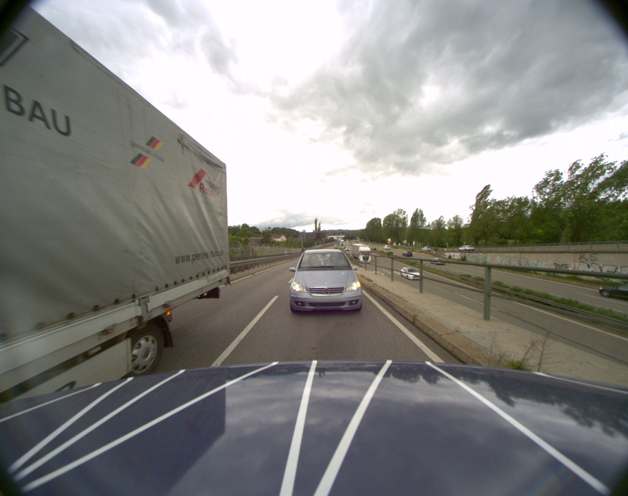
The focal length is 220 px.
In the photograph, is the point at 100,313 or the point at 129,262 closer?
the point at 100,313

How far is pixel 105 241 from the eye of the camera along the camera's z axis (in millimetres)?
1956

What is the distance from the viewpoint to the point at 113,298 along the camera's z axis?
2060 mm

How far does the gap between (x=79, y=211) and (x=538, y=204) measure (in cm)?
6767

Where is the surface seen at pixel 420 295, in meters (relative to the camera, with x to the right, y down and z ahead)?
(3.03, 1.30, 6.33)

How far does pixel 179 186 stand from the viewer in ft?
10.3

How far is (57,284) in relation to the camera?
1577 millimetres

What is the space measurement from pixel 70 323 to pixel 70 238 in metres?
0.65

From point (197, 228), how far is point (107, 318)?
6.05 feet

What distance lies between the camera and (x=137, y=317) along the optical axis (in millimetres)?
2347

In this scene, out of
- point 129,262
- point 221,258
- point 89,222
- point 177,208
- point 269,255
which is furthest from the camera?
point 269,255

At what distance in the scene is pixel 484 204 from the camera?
188 feet

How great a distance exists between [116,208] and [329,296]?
4.00 metres

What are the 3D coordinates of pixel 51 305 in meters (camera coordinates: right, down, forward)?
(-1.87, 0.39, 1.56)

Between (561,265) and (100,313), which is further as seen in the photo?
(561,265)

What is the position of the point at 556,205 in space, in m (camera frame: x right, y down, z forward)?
(47.43, -8.89, 43.43)

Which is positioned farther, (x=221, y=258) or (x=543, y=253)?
(x=543, y=253)

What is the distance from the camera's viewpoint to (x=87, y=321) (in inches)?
71.8

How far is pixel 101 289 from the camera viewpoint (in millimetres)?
1910

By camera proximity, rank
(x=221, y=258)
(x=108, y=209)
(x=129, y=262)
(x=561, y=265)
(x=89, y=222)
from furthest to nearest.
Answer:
(x=561, y=265), (x=221, y=258), (x=129, y=262), (x=108, y=209), (x=89, y=222)

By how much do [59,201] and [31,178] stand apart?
19 centimetres

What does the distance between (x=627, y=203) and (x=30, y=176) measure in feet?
184

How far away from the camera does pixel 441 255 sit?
63877 millimetres
